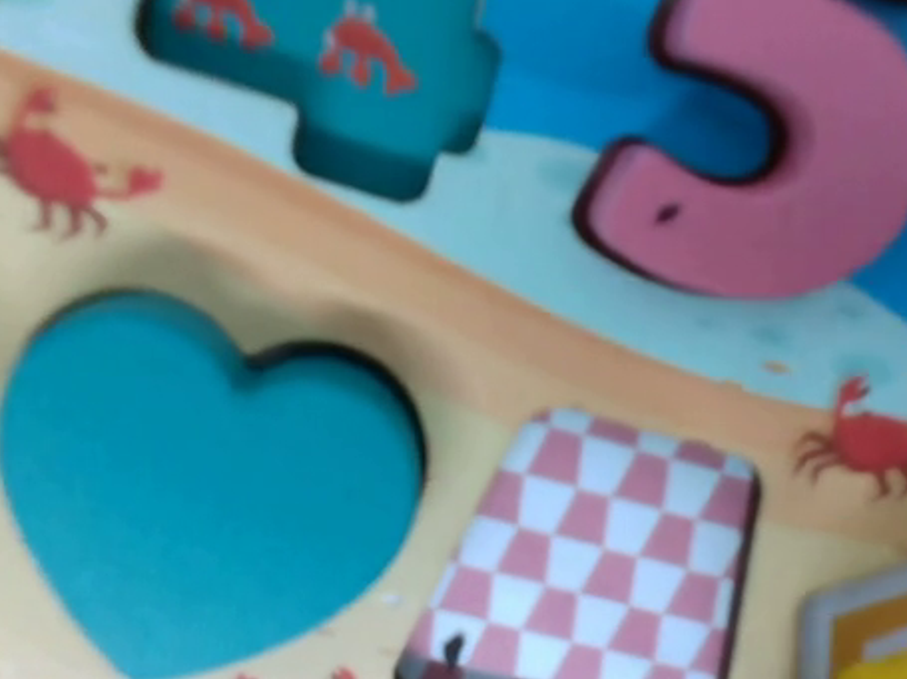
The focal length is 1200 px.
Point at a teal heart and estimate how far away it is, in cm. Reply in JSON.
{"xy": [212, 500], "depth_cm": 8.8}
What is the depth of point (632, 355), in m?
0.095
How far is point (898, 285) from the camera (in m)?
0.096
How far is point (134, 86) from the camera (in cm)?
8.6
